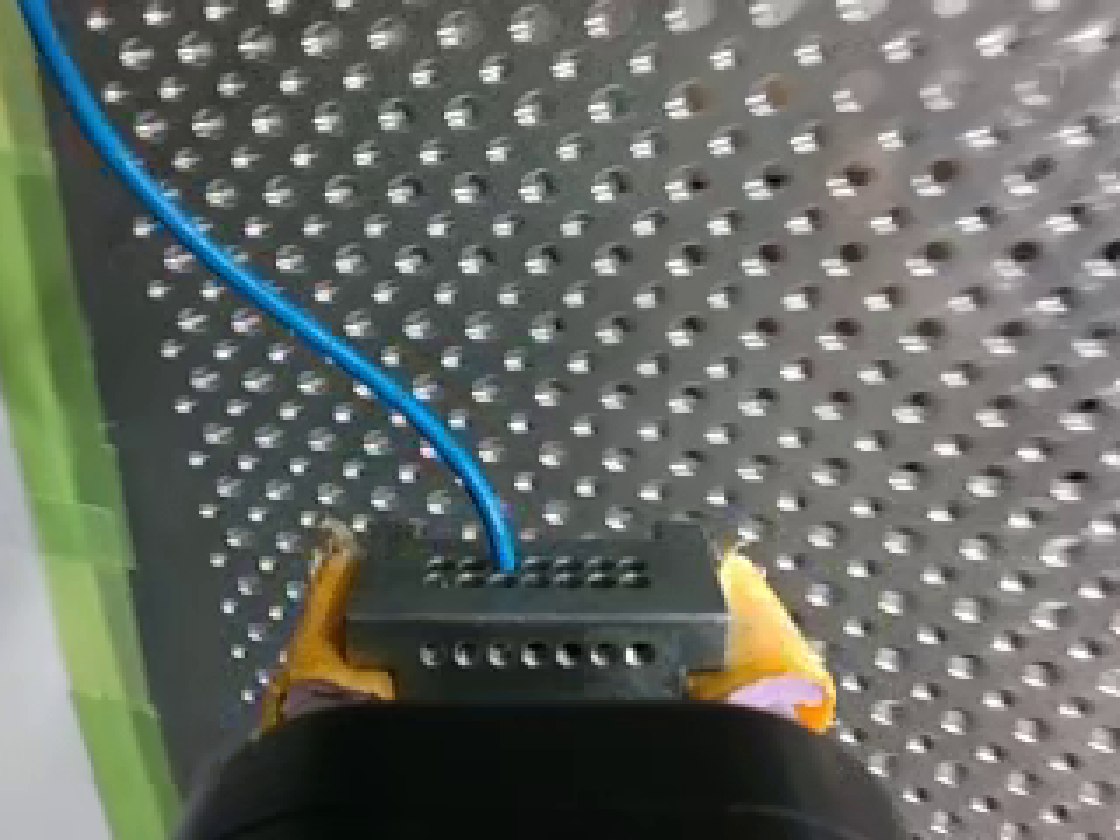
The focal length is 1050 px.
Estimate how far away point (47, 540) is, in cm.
40.7
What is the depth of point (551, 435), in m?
0.32
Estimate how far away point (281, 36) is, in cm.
29.1
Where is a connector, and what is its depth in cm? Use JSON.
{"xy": [537, 586], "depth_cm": 11.9}
